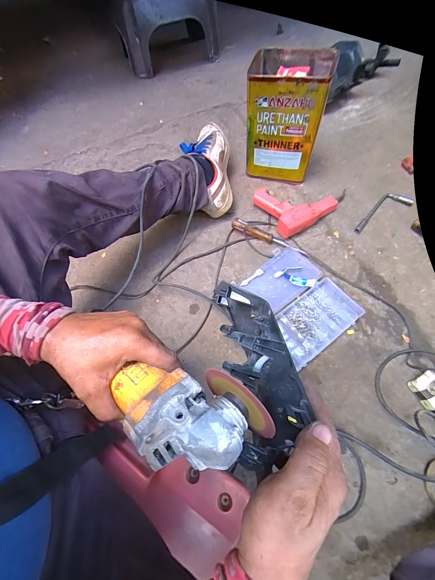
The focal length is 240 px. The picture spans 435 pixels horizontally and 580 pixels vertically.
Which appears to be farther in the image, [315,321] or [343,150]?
[343,150]

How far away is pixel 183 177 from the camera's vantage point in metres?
0.537

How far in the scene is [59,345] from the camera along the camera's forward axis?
0.232 m

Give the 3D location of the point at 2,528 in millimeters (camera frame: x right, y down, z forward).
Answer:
(-178, 198, 202)

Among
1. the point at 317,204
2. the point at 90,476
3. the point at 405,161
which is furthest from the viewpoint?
the point at 405,161

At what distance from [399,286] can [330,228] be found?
0.673 feet

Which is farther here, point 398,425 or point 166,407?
point 398,425

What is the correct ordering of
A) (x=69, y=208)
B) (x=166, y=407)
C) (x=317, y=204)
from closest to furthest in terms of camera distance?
(x=166, y=407) < (x=69, y=208) < (x=317, y=204)

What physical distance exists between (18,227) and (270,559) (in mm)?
449

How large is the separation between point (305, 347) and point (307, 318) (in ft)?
0.204

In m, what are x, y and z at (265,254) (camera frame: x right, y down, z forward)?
(0.117, -0.087, 0.595)

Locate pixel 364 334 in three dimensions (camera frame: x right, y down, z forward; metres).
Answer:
(0.304, 0.092, 0.507)

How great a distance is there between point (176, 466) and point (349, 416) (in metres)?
0.316

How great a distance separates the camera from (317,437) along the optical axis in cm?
18.9

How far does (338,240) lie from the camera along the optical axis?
60.9cm

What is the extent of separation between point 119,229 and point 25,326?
0.288 m

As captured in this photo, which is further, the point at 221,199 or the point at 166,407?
the point at 221,199

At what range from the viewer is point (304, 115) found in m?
0.539

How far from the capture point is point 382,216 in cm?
63.2

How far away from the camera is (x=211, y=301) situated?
20.20 inches

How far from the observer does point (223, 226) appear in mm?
635

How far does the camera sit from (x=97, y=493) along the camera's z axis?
29.1 centimetres

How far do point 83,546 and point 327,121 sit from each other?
1091 mm
